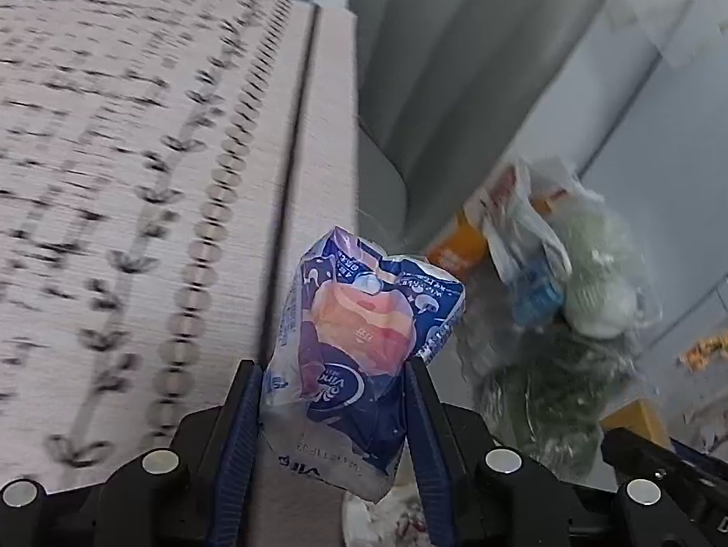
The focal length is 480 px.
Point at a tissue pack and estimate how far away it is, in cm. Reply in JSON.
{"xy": [361, 310], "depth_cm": 12.5}
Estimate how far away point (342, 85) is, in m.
0.310
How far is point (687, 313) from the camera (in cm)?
71.3
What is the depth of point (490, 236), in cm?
99.2
